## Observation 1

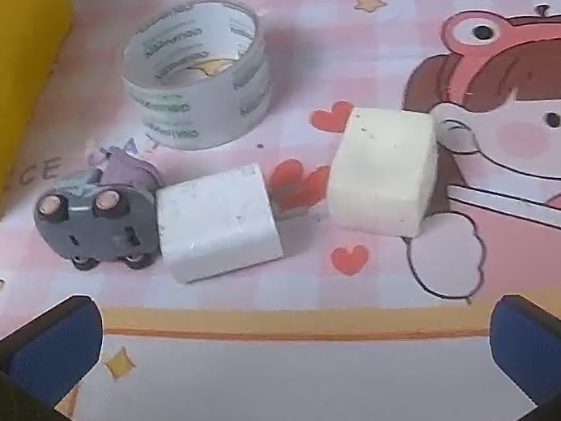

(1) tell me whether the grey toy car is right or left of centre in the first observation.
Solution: Left
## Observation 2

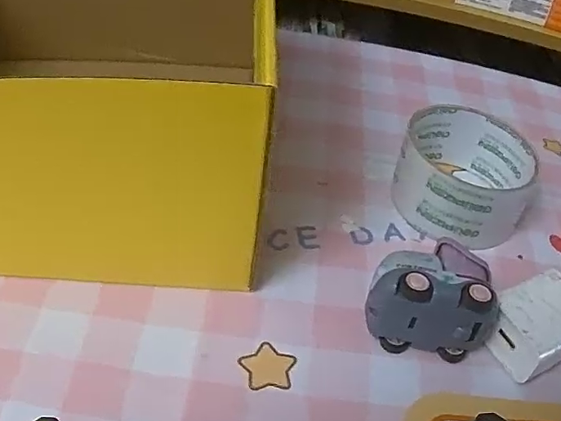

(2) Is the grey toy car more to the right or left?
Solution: Right
